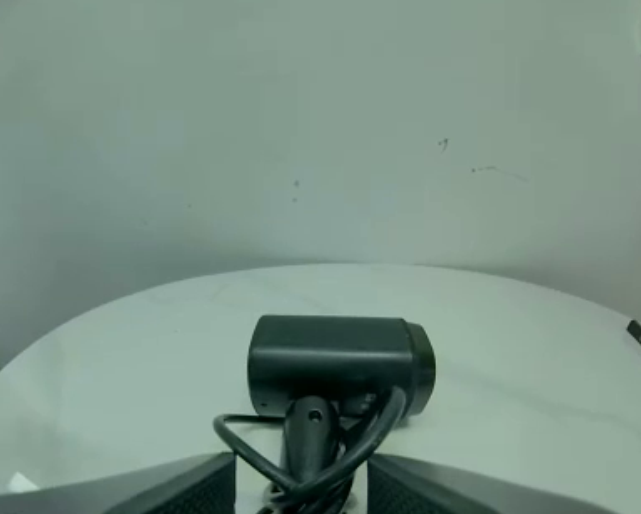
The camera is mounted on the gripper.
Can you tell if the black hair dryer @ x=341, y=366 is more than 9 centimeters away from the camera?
Yep
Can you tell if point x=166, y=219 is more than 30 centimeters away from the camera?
Yep
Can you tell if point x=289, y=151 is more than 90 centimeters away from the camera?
Nope
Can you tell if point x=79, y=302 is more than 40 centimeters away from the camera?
Yep
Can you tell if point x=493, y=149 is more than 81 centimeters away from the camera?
Nope
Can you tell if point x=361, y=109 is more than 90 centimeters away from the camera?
Nope
